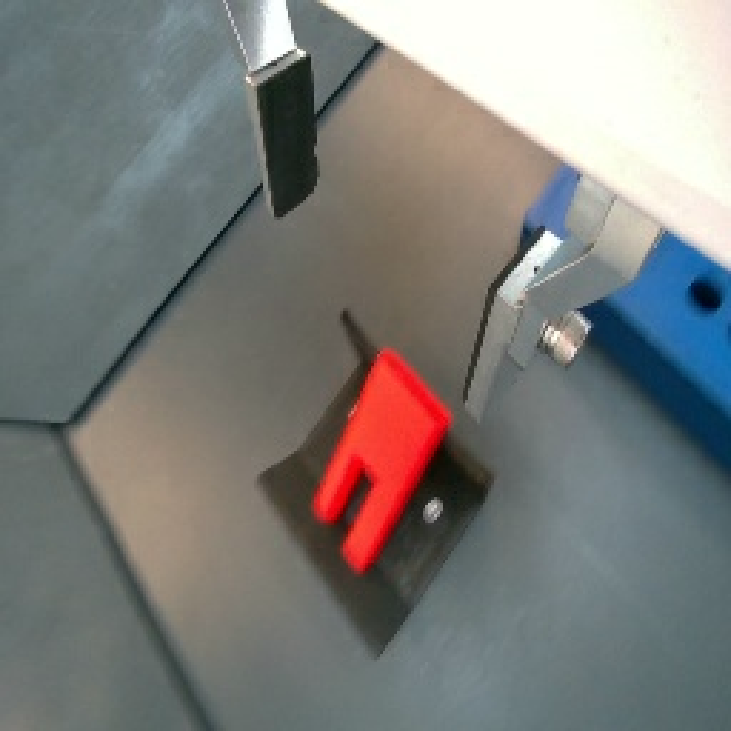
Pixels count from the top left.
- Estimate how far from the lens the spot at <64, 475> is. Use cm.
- 37.3 cm
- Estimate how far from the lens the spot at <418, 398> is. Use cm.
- 25.6 cm
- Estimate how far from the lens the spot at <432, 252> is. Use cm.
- 36.6 cm
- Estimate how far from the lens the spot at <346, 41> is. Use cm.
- 41.6 cm
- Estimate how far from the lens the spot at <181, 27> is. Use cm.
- 37.1 cm
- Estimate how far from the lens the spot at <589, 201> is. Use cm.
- 9.1 cm
